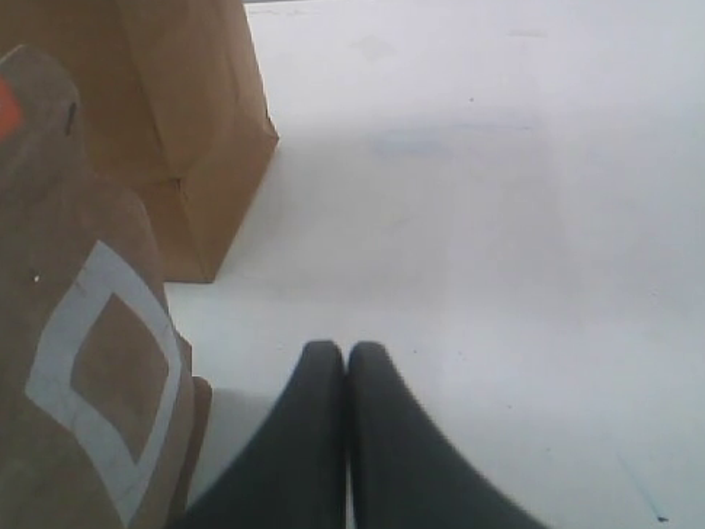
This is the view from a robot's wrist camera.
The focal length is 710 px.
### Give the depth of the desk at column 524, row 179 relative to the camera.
roughly 429 millimetres

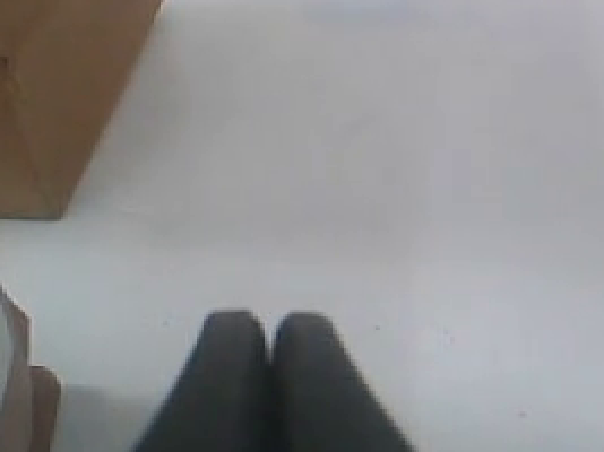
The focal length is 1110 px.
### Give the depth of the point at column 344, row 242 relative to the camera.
roughly 366 millimetres

